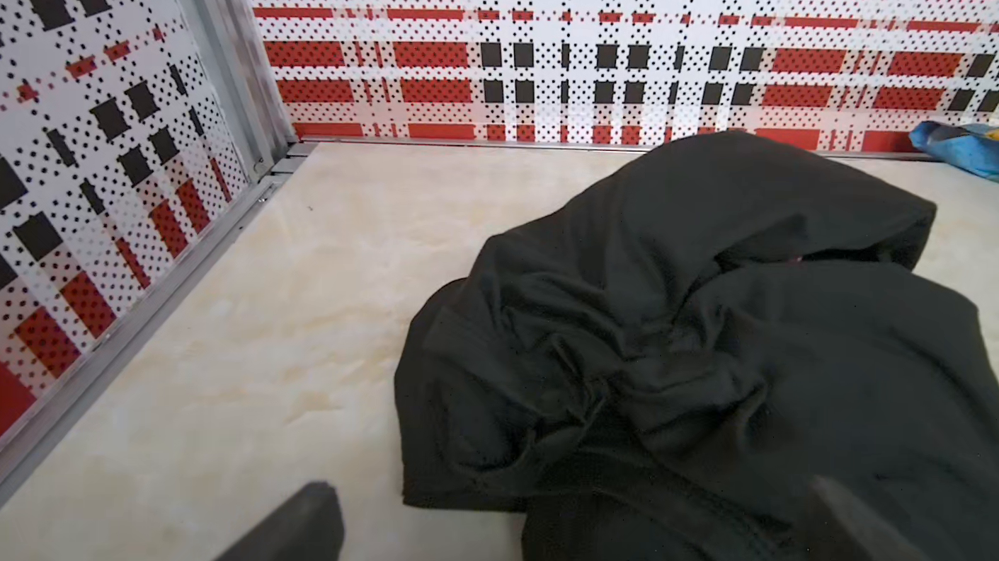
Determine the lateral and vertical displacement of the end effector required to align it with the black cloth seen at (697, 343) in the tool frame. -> 53 millimeters to the right; 31 millimeters down
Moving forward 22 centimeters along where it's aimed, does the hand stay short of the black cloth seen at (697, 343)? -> nope
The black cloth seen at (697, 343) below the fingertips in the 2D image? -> nope
